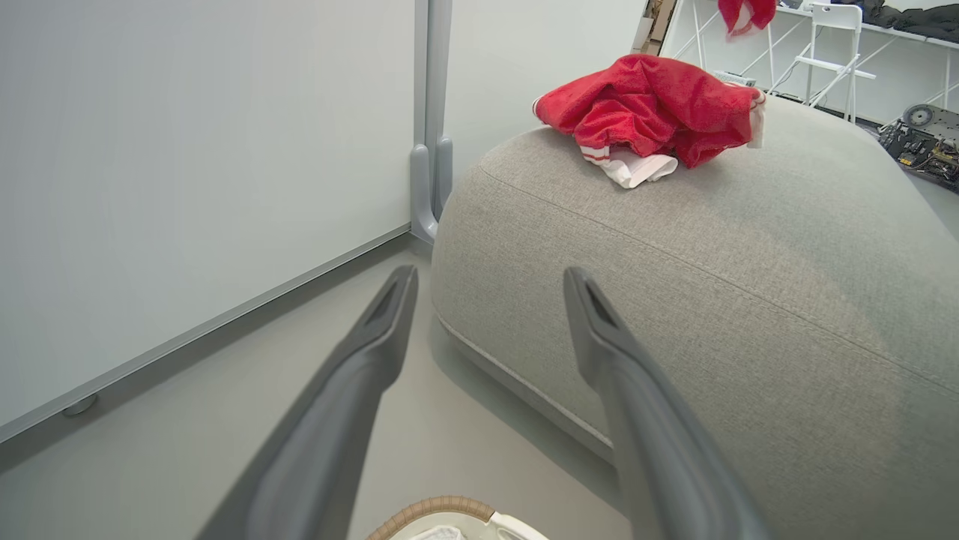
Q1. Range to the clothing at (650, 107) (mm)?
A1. 347 mm

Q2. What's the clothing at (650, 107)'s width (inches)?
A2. 3.6 in

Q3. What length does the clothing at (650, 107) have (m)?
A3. 0.231 m

